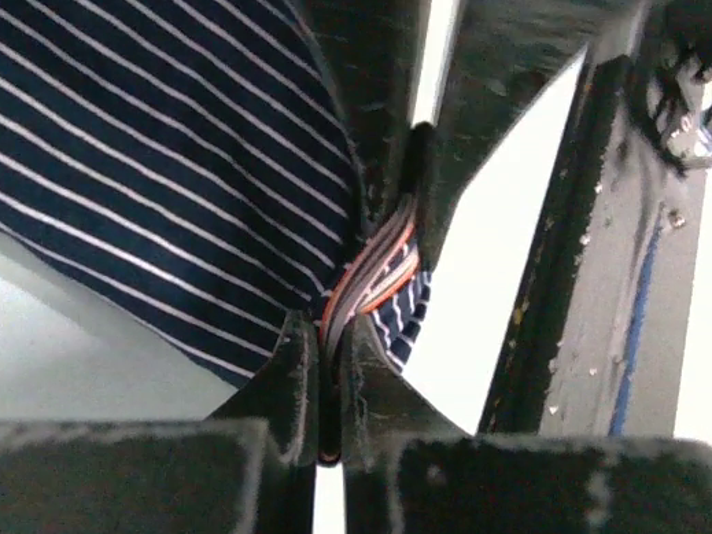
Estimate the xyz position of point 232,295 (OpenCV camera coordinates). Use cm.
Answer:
(-3.3, 0.8, 15.6)

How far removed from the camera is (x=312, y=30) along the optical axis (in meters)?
0.095

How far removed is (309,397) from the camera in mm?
92

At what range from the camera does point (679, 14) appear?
365 millimetres

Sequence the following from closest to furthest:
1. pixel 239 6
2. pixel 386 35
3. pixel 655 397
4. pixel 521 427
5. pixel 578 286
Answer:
pixel 386 35
pixel 239 6
pixel 521 427
pixel 578 286
pixel 655 397

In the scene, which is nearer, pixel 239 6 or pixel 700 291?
pixel 239 6

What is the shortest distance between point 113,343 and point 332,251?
0.232 feet

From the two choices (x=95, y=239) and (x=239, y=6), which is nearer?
(x=95, y=239)

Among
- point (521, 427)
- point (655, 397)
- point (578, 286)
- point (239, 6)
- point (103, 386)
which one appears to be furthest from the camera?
point (655, 397)

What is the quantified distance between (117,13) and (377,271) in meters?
0.090

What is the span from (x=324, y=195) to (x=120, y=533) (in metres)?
0.153

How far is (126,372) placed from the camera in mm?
137

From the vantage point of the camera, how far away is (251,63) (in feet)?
0.539

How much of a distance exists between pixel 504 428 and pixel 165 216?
0.169 metres

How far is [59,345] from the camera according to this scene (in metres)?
0.127

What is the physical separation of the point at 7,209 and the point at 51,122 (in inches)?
0.87

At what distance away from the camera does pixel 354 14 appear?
0.295 feet

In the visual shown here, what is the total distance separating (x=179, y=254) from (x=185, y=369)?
29 mm

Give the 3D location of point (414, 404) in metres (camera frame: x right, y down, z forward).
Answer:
(0.009, 0.020, 0.089)

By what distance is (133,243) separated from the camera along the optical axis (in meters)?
0.140

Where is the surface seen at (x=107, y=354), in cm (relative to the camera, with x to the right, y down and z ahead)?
(-5.7, 2.0, 13.4)

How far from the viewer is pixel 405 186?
137 millimetres

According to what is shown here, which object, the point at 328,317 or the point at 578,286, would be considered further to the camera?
the point at 578,286
